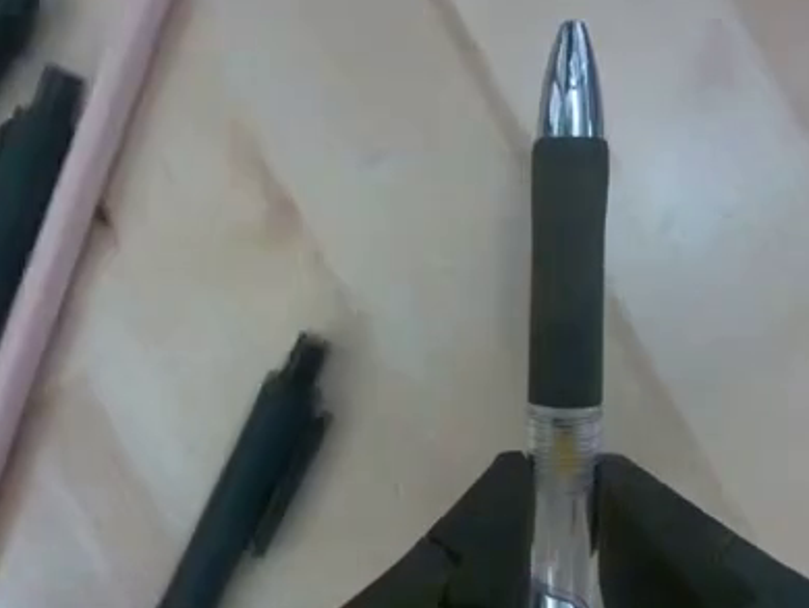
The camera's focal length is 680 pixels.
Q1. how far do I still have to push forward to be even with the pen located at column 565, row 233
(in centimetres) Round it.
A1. approximately 1 cm

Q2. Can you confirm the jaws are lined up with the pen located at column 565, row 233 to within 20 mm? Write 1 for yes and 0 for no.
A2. 0

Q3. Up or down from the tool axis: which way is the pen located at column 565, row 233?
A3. up

